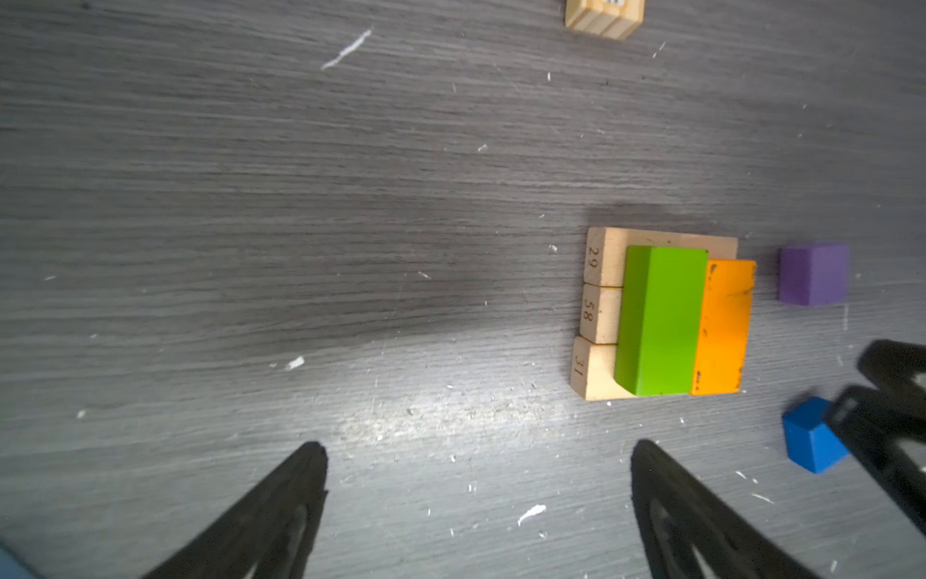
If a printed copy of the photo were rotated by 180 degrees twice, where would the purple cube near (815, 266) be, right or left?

Right.

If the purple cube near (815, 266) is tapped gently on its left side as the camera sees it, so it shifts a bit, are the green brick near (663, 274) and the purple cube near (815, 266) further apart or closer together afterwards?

Further apart.

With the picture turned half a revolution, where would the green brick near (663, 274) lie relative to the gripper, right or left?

Left.

